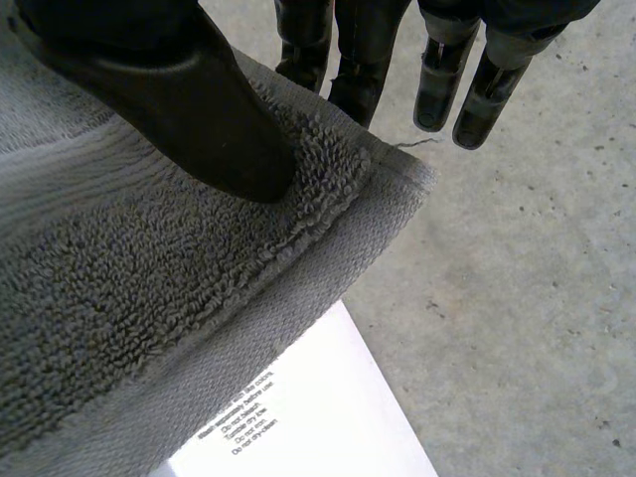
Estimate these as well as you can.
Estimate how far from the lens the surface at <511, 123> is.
It's about 48.6 cm away.
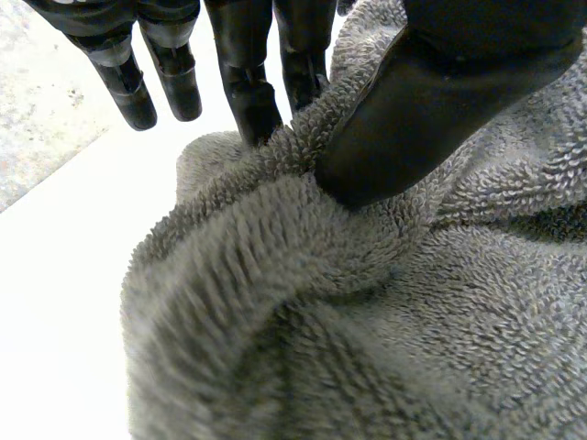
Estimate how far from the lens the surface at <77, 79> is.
It's about 58.4 cm away.
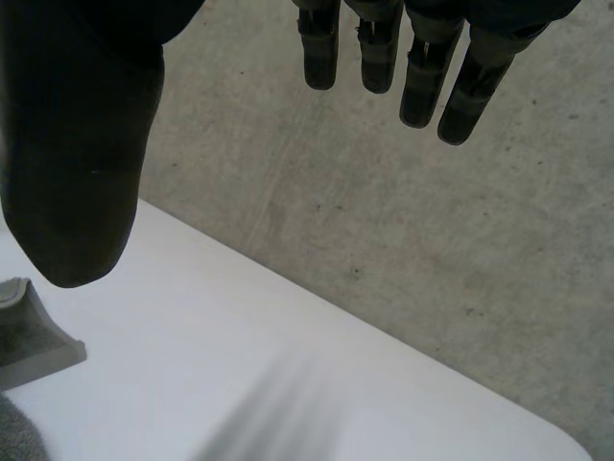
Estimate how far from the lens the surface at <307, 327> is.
It's about 58.2 cm away.
